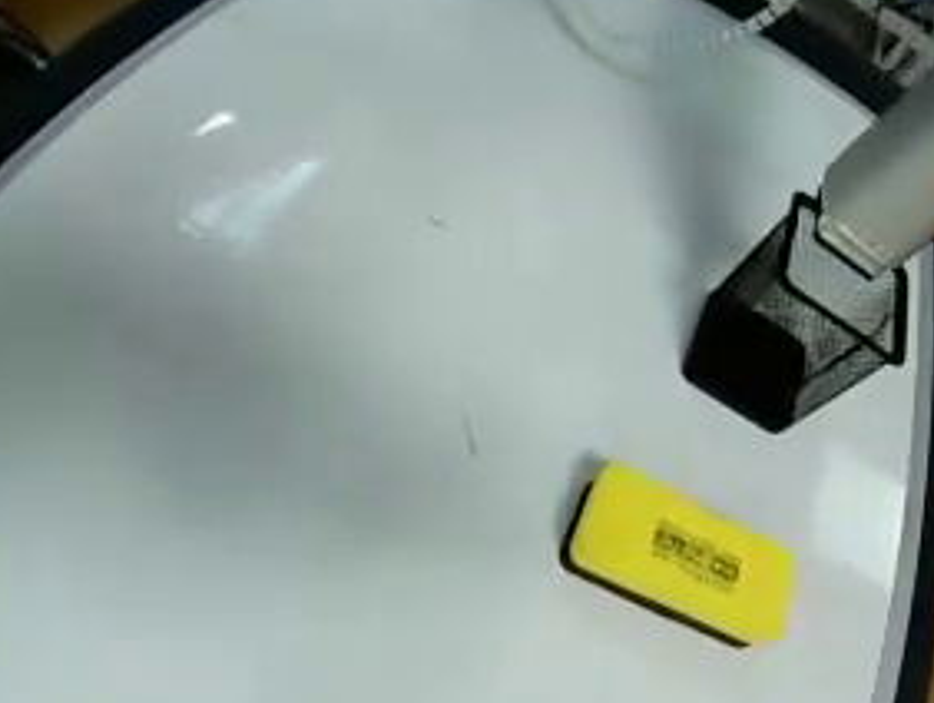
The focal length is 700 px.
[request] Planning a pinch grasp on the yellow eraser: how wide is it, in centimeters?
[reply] 5.0 cm
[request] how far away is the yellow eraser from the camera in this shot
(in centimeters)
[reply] 30.1 cm
